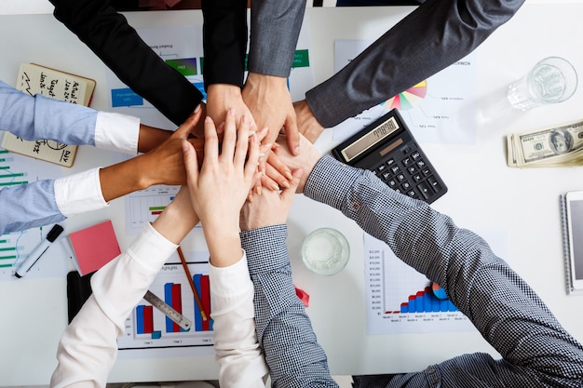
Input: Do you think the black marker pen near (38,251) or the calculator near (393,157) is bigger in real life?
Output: The calculator.
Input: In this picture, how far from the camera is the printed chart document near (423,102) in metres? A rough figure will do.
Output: 1.2 m.
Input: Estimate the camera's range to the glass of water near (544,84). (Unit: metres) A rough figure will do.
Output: 1.2 m.
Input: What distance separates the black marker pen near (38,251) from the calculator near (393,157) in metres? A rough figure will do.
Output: 0.7 m.
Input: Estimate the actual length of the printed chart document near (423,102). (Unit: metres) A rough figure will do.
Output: 0.3 m.
